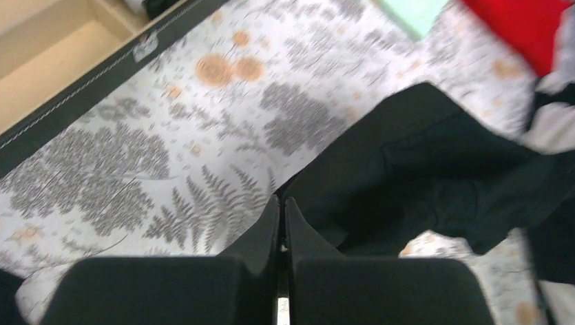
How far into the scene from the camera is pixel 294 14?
1.268 ft

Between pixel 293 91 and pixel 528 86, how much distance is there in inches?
18.63

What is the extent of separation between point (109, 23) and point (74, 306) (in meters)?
0.324

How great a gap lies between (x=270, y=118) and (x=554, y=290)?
48.8cm

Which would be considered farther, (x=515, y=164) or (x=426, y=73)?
(x=426, y=73)

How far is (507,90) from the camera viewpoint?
51.6cm

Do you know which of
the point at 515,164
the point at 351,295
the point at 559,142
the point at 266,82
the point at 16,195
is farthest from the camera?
the point at 559,142

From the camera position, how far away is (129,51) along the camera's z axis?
0.869ft

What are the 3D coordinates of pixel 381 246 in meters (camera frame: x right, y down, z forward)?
(0.063, 0.056, 0.198)

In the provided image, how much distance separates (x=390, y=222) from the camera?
8.09 inches

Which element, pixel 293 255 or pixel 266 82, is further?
pixel 266 82

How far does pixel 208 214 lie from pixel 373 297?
29.1cm

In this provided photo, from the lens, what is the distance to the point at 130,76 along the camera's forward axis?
30.1cm

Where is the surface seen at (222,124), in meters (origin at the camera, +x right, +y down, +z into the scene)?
(-0.071, -0.041, 0.328)

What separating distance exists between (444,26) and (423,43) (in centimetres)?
6.4

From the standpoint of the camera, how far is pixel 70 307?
0.031 meters

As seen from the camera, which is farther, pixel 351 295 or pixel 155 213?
pixel 155 213

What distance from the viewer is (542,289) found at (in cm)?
44.6

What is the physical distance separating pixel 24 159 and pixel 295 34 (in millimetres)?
316

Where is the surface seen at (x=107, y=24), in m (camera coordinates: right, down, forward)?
(-0.174, -0.134, 0.286)

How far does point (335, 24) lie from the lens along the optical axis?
1.337ft

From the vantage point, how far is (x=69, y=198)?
26.6cm

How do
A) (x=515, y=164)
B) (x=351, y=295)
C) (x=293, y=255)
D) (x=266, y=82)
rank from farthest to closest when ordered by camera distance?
(x=266, y=82)
(x=515, y=164)
(x=293, y=255)
(x=351, y=295)
